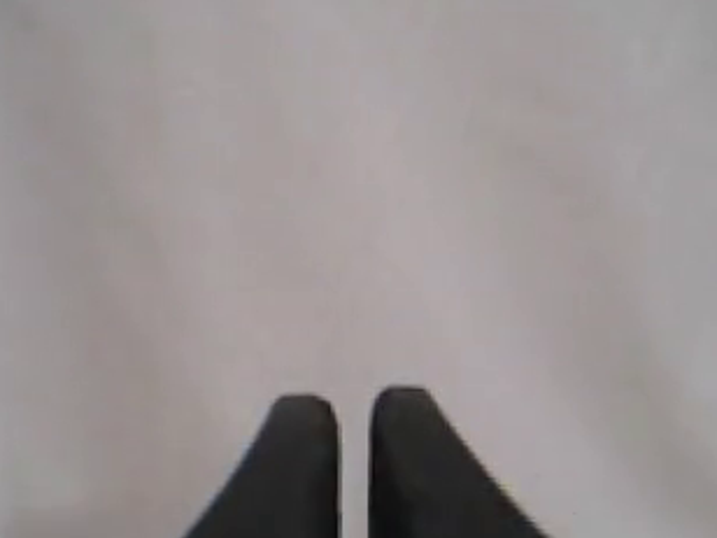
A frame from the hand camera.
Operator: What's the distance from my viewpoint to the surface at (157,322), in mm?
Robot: 674 millimetres
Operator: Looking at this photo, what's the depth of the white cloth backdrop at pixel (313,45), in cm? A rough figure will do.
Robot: 60 centimetres
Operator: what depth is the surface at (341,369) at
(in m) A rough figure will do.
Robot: 0.67 metres
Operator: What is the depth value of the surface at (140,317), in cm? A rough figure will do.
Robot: 67 centimetres
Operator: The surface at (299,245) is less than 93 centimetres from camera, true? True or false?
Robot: true
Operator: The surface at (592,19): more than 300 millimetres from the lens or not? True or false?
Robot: true
